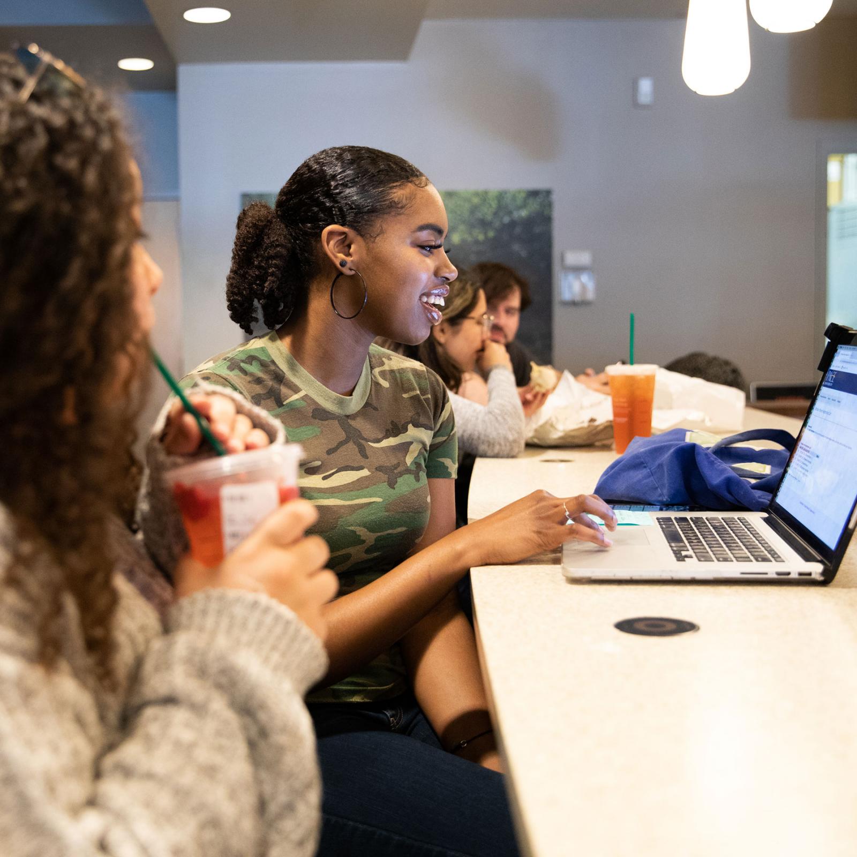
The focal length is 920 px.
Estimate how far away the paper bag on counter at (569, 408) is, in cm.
242.4
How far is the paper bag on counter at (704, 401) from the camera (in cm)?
251.6
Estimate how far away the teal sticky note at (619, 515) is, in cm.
134.8
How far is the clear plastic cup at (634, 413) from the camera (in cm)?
205.1
